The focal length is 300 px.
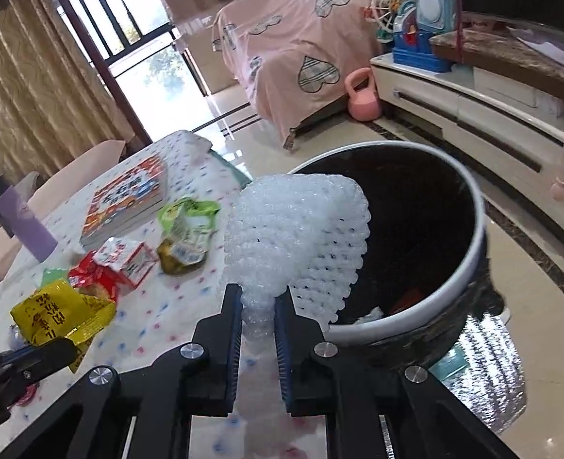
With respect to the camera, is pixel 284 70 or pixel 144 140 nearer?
pixel 284 70

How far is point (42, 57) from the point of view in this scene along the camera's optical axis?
142.0cm

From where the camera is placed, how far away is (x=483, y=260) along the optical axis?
0.541 ft

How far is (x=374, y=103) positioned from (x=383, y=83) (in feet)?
0.48

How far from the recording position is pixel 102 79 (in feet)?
6.00

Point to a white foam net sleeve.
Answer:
[296,232]

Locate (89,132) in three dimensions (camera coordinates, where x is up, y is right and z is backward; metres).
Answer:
(0.754, -1.508, -1.909)

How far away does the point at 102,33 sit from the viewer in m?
2.58

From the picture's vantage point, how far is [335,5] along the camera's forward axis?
1.09m

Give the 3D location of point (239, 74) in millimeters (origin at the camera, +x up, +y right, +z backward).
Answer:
(989, -257, -1721)

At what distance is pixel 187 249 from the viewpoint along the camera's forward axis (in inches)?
11.33

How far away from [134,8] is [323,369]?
4.04 metres

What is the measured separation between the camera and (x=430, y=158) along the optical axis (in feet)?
0.78

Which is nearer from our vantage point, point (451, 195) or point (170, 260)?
point (451, 195)

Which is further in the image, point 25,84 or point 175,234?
point 25,84

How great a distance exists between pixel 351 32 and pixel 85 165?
5.675 ft

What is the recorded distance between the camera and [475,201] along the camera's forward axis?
0.18m

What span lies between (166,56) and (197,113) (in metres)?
0.97
